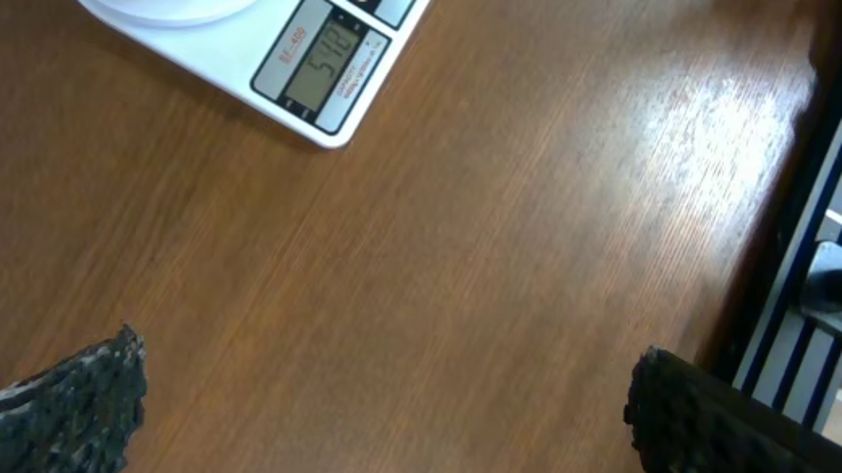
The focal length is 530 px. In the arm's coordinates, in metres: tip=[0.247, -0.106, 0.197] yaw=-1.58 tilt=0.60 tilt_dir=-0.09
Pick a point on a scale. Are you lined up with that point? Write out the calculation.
Scale: pixel (289, 29)
Going straight down, the gripper lands at: (372, 298)
Gap right in the image ≈ -0.050 m
Gap up in the image ≈ 0.150 m
Image right, in the arm's axes = (cos(yaw), sin(yaw)) = (cos(-1.58), sin(-1.58)) = (-0.009, -1.000)
Image up, in the arm's axes = (-sin(yaw), cos(yaw)) = (1.000, -0.009)
Move = gap right · image right + gap up · image up = -0.050 · (-0.009, -1.000) + 0.150 · (1.000, -0.009) = (0.150, 0.049) m
Goal = tip + move = (0.247, -0.106) + (0.150, 0.049) = (0.397, -0.057) m
Distance to move = √(0.150² + 0.049²) = 0.158 m
Lined up (within 0.02 m)? 0.158 ≥ 0.02, so no
